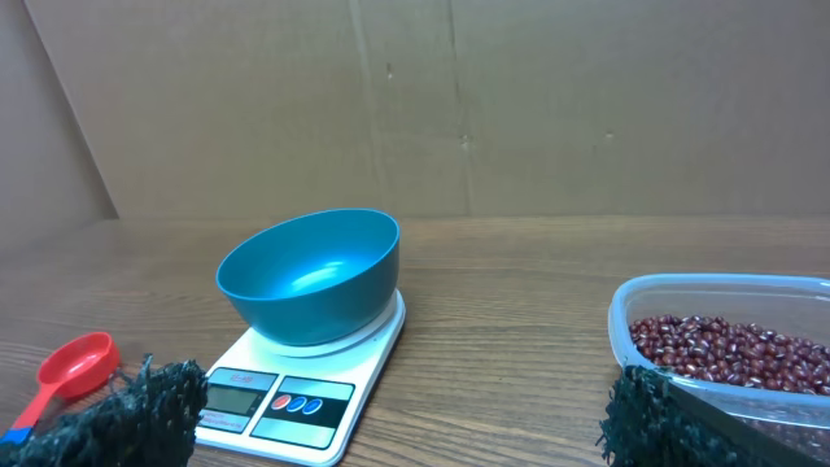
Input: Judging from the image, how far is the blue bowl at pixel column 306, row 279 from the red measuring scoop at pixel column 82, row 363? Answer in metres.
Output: 0.243 m
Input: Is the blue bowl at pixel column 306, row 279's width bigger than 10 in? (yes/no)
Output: no
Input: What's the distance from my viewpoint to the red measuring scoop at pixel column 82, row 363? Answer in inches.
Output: 16.9 in
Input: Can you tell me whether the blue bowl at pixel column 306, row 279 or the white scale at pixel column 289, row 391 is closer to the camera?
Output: the white scale
